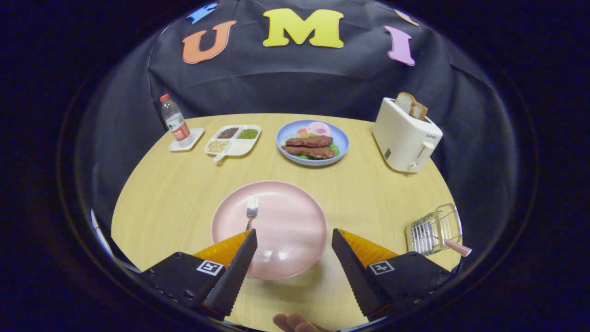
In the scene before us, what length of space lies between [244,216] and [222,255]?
0.600ft

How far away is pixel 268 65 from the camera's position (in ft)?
1.558

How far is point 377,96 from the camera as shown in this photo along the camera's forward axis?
1.845 ft

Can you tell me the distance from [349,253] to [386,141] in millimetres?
397

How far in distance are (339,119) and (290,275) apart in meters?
0.608

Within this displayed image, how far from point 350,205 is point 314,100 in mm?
553

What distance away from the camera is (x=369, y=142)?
46.1 cm

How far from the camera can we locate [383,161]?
0.394 metres

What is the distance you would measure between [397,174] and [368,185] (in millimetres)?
118

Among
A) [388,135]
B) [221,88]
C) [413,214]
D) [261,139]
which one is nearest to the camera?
[413,214]

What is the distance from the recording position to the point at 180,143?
1.248 ft

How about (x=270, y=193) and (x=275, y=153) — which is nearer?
(x=270, y=193)

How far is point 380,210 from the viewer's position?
0.277 metres

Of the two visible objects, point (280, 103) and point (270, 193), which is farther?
point (280, 103)

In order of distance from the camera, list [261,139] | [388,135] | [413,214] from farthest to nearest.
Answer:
[261,139] > [388,135] > [413,214]

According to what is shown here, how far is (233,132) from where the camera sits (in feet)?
1.454

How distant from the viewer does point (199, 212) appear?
257 millimetres

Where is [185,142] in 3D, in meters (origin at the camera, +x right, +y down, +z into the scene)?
(-0.388, -0.105, 0.390)

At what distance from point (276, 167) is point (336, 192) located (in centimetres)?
15.9

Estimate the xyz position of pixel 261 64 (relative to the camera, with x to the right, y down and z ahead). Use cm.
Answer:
(-16.2, -51.8, 46.7)

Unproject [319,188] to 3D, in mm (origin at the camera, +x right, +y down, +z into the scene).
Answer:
(44, 50, 325)

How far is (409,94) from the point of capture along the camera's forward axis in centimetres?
27.4

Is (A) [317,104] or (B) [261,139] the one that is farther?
(A) [317,104]
